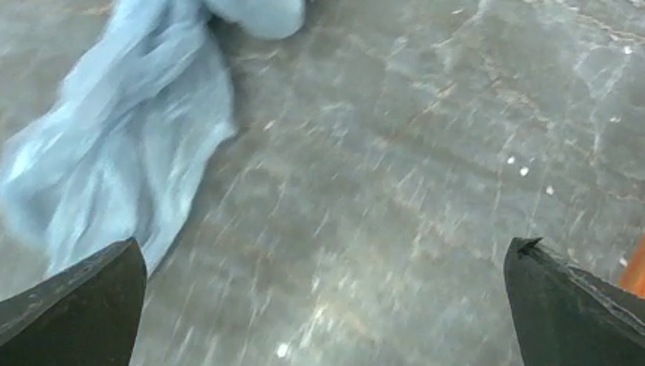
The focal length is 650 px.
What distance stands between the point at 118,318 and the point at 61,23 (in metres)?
0.28

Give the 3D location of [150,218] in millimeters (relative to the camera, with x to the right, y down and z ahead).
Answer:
(-82, 17, 309)

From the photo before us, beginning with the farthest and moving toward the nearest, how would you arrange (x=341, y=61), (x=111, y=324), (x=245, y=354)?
(x=341, y=61) → (x=245, y=354) → (x=111, y=324)

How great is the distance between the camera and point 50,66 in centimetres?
35.8

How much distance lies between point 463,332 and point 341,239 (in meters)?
0.07

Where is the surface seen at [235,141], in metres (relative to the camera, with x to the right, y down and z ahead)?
(-0.043, -0.021, 0.319)

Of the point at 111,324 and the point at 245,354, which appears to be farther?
the point at 245,354

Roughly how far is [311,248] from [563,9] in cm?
16.1

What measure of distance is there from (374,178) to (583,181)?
9.1 centimetres

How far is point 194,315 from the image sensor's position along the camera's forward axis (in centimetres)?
30.0

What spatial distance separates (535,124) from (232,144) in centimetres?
14.3

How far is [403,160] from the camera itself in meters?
0.30

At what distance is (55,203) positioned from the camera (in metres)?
0.31

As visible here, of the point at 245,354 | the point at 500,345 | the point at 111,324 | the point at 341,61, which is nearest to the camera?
the point at 111,324

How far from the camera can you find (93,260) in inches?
5.02

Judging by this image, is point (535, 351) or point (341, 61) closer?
point (535, 351)

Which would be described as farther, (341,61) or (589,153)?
(341,61)

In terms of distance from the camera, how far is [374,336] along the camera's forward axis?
0.912 ft

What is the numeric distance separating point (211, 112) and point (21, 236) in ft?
0.40

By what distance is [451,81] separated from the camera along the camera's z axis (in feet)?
0.99

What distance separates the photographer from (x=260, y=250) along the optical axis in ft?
0.99

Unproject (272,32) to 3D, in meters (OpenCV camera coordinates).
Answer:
(-0.023, -0.070, 0.301)

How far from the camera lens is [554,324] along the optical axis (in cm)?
11.7
